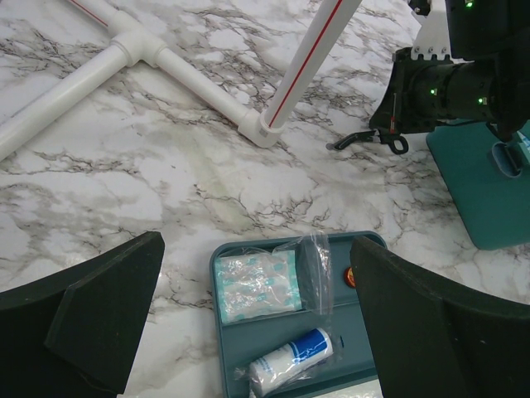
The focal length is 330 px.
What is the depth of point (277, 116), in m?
0.353
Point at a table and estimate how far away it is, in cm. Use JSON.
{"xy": [331, 186], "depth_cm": 43.3}
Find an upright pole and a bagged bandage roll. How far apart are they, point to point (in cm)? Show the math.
Upright pole: pixel (298, 67), depth ≈ 29.0 cm
Bagged bandage roll: pixel (290, 361), depth ≈ 30.7 cm
Offset across the image ≈ 27.2 cm
Depth offset = 30.7 − 29.0 = 1.7 cm
Total distance = √(offset across the image² + depth offset²) = √(27.2² + 1.7²) = 27.3 cm
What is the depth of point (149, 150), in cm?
36.9
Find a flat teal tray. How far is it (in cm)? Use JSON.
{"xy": [273, 332], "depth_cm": 33.7}
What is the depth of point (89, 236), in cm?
31.8
